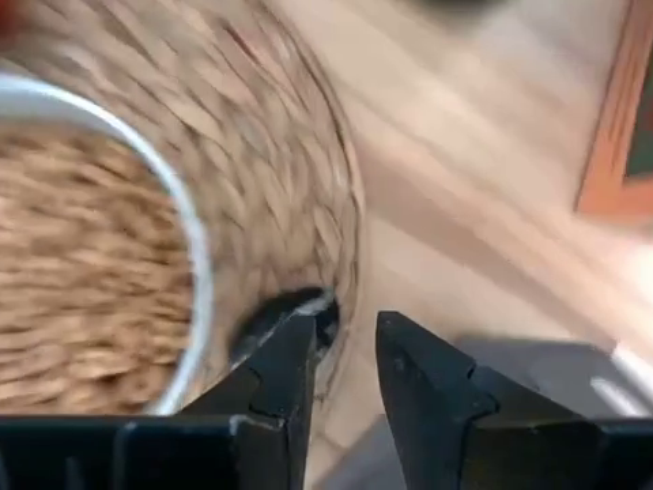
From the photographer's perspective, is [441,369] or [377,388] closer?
[441,369]

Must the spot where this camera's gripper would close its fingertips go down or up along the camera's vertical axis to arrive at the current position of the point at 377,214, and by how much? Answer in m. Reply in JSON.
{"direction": "up", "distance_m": 0.036}

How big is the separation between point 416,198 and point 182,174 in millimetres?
126

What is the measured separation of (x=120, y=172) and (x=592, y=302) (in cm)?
25.9

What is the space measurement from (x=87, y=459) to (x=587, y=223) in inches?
11.18

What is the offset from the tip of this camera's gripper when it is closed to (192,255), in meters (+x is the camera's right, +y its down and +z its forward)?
(-0.057, -0.016, 0.056)

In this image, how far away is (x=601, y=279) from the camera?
0.856 ft

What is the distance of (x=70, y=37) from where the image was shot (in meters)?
0.220

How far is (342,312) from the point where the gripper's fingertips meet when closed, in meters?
0.128

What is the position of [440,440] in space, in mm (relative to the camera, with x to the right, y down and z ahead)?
(18, 31, 70)

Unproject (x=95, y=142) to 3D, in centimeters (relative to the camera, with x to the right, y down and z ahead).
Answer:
(-8.6, -3.8, 16.1)

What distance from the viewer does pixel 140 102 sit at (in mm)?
223

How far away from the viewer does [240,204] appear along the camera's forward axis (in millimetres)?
228

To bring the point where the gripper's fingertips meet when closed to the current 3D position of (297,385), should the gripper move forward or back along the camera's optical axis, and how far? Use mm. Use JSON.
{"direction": "back", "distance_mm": 37}

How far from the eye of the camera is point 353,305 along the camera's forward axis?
0.237 meters

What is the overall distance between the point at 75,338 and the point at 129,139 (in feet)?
0.241

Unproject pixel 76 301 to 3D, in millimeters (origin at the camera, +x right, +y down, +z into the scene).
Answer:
(-89, 20, 153)

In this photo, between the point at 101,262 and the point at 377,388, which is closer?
the point at 101,262

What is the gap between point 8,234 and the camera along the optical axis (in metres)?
0.145

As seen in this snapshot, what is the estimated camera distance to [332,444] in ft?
0.783

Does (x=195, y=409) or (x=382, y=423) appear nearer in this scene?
(x=195, y=409)

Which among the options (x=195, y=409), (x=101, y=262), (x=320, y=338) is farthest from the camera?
(x=320, y=338)

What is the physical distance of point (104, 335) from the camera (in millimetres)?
157

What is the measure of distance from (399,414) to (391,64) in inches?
8.20

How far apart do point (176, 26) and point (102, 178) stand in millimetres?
111

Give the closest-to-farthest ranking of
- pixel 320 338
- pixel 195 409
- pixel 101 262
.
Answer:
pixel 195 409
pixel 101 262
pixel 320 338

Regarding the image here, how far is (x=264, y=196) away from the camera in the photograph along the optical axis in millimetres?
229
